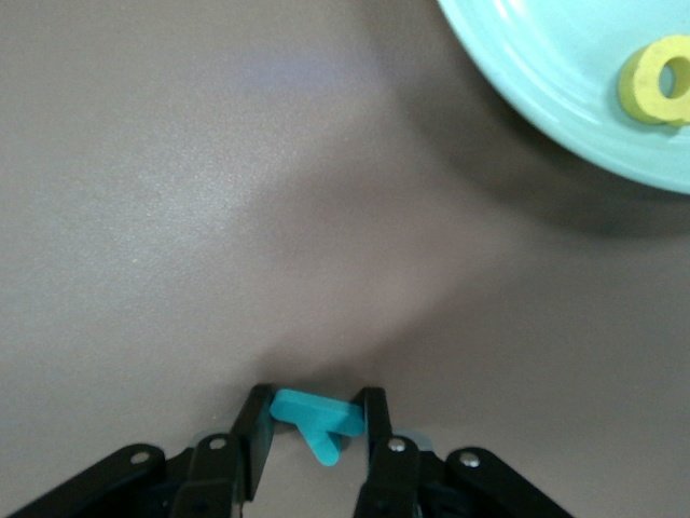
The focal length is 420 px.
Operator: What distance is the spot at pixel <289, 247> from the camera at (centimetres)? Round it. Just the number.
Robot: 15
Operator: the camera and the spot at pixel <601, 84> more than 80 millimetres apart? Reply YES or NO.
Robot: YES
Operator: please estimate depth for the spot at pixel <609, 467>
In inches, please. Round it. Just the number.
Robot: 6
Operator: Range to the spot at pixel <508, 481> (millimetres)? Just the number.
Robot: 100
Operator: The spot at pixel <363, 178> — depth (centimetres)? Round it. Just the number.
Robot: 14
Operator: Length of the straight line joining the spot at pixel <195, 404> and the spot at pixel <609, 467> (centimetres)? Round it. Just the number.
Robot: 16
